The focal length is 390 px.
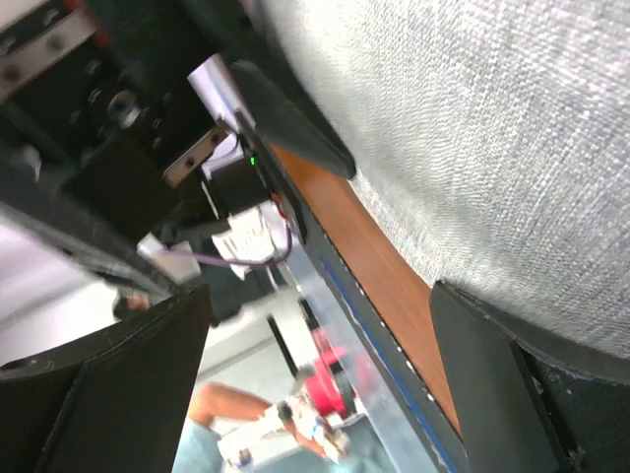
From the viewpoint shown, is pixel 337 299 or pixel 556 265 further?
pixel 337 299

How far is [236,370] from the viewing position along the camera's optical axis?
2.570m

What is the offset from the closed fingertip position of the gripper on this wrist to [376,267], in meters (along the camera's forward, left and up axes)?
(0.095, -0.035, 0.002)

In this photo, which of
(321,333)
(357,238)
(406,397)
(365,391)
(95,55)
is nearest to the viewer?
(95,55)

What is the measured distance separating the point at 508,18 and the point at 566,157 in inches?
1.04

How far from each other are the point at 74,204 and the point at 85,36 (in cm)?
7.1

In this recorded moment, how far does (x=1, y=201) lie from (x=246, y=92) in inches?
4.33

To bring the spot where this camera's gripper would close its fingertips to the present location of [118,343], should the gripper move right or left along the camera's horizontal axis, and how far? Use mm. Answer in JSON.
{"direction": "left", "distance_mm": 44}

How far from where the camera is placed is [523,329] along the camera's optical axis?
0.309 ft

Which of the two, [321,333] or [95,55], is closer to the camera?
[95,55]

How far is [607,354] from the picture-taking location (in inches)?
3.02

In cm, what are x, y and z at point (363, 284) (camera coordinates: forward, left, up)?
(30.2, -3.2, -3.2)

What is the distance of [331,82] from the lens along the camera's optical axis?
15.2cm

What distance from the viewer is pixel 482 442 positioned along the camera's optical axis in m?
0.101

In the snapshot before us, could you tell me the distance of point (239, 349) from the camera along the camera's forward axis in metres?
2.625

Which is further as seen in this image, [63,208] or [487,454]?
[63,208]

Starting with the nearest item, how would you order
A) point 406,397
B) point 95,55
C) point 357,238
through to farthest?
1. point 95,55
2. point 357,238
3. point 406,397

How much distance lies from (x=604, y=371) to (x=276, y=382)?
2494mm

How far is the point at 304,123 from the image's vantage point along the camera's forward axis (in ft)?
0.580

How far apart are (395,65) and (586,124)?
0.191ft

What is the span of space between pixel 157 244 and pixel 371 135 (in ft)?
1.098

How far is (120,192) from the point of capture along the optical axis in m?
0.185

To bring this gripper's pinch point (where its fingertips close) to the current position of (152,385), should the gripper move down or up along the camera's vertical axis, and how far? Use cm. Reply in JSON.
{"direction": "down", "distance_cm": 1.9}

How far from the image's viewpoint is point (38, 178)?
141 millimetres

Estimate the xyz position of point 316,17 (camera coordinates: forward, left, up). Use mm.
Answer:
(138, 2, 81)

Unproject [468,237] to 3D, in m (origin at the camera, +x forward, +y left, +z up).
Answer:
(0.113, -0.042, 0.001)

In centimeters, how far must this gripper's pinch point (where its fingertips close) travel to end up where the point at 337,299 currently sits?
27.5
